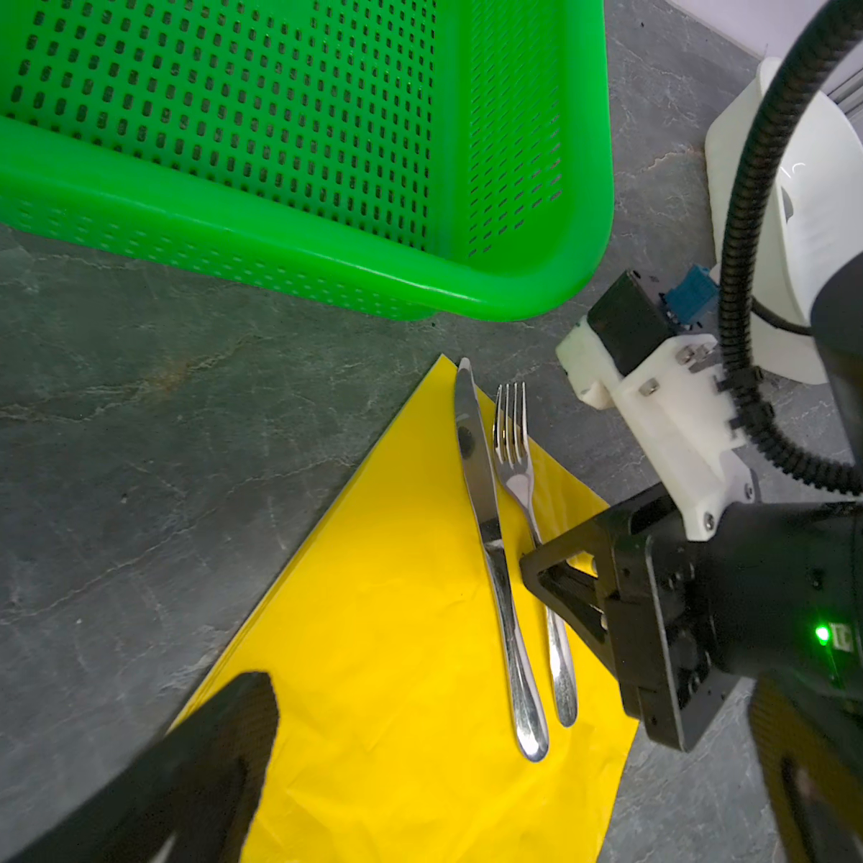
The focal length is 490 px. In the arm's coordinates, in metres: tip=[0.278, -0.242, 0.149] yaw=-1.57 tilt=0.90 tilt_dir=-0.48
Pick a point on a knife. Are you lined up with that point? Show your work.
Knife: pixel (529, 720)
Going straight down, the gripper lands at: (338, 643)
Offset right in the image ≈ 0.093 m
Offset up in the image ≈ -0.037 m
Image right, in the arm's axes = (cos(yaw), sin(yaw)) = (cos(-1.57), sin(-1.57)) = (0.001, -1.000)
Image up, in the arm's axes = (-sin(yaw), cos(yaw)) = (1.000, 0.001)
Move = offset right × image right + offset up × image up = 0.093 × (0.001, -1.000) + (-0.037) × (1.000, 0.001) = (-0.037, -0.093) m
New position = tip + move = (0.278, -0.242) + (-0.037, -0.093) = (0.241, -0.335) m
Distance to move = √((-0.037)² + (-0.093)²) = 0.100 m
Lined up (within 0.02 m)? 0.100 ≥ 0.02, so no
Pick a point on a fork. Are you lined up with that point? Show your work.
Fork: pixel (510, 408)
Going straight down, the gripper lands at: (338, 643)
Offset right in the image ≈ 0.084 m
Offset up in the image ≈ 0.110 m
Image right, in the arm's axes = (cos(yaw), sin(yaw)) = (cos(-1.57), sin(-1.57)) = (0.001, -1.000)
Image up, in the arm's axes = (-sin(yaw), cos(yaw)) = (1.000, 0.001)
Move = offset right × image right + offset up × image up = 0.084 × (0.001, -1.000) + 0.110 × (1.000, 0.001) = (0.110, -0.084) m
New position = tip + move = (0.278, -0.242) + (0.110, -0.084) = (0.388, -0.326) m
Distance to move = √(0.110² + (-0.084)²) = 0.138 m
Lined up (within 0.02 m)? 0.138 ≥ 0.02, so no
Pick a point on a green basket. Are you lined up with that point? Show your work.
Green basket: pixel (362, 154)
Going straight down, the gripper lands at: (338, 643)
Offset right in the image ≈ -0.012 m (as if seen from straight overhead; perspective puts the point's pixel right of the landing spot)
Offset up in the image ≈ 0.221 m
Image right, in the arm's axes = (cos(yaw), sin(yaw)) = (cos(-1.57), sin(-1.57)) = (0.001, -1.000)
Image up, in the arm's axes = (-sin(yaw), cos(yaw)) = (1.000, 0.001)
Move = offset right × image right + offset up × image up = -0.012 × (0.001, -1.000) + 0.221 × (1.000, 0.001) = (0.221, 0.012) m
New position = tip + move = (0.278, -0.242) + (0.221, 0.012) = (0.499, -0.230) m
Distance to move = √(0.221² + 0.012²) = 0.221 m
Lined up (within 0.02 m)? 0.221 ≥ 0.02, so no
